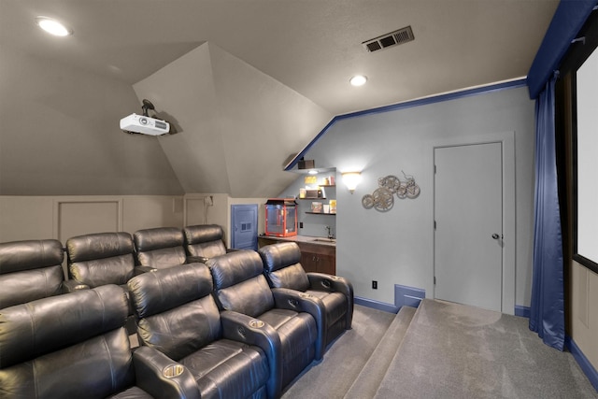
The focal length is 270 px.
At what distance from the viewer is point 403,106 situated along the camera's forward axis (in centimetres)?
352

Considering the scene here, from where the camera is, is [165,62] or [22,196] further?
[22,196]

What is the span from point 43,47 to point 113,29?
764 millimetres

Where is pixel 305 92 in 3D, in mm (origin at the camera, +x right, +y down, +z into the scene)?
(73, -1289, 3238)

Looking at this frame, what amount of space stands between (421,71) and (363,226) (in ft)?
6.72

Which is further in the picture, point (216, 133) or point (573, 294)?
point (216, 133)

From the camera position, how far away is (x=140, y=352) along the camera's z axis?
1.62 meters

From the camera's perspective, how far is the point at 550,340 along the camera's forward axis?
226 centimetres

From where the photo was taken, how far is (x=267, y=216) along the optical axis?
194 inches

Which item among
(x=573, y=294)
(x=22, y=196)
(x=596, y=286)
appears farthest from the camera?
(x=22, y=196)

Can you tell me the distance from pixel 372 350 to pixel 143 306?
86.1 inches

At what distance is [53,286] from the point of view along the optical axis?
271cm

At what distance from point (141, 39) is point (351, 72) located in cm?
188

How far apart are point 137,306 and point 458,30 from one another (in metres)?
3.07

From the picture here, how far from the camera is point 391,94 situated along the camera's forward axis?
329cm

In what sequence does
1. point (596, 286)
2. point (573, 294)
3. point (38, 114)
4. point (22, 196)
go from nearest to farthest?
point (596, 286)
point (573, 294)
point (38, 114)
point (22, 196)

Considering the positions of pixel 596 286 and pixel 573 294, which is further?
pixel 573 294

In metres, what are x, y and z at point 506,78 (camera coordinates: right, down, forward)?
(2.20, -1.28, 2.83)

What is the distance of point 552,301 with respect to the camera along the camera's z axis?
224 cm

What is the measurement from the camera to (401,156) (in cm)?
354

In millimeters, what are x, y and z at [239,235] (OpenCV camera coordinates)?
(-1014, 623, 4574)

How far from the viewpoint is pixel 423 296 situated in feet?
11.0

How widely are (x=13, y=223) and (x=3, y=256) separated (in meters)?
1.17
